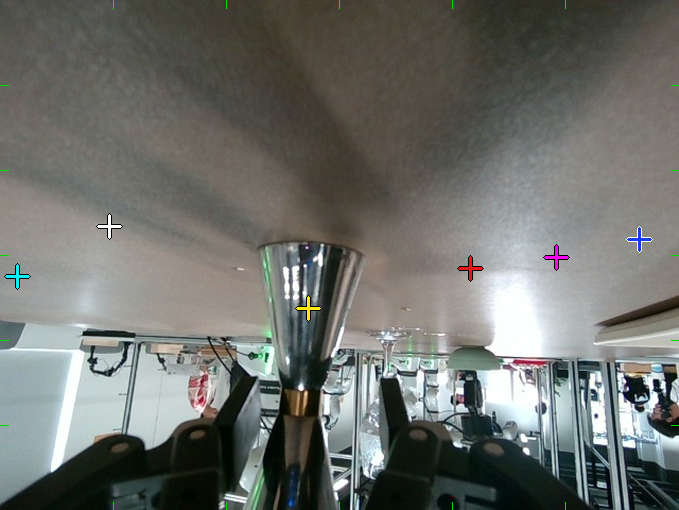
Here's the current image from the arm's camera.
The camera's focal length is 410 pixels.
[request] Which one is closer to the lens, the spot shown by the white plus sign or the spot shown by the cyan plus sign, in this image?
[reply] The spot shown by the white plus sign.
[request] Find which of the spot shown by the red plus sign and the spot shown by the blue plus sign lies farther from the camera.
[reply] The spot shown by the red plus sign.
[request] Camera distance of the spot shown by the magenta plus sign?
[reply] 14.1 centimetres.
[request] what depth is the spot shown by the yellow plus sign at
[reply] 13.8 centimetres.
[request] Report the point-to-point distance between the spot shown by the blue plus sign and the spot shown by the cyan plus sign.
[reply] 29.3 centimetres.
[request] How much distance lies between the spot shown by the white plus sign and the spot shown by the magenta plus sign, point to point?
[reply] 14.7 centimetres.
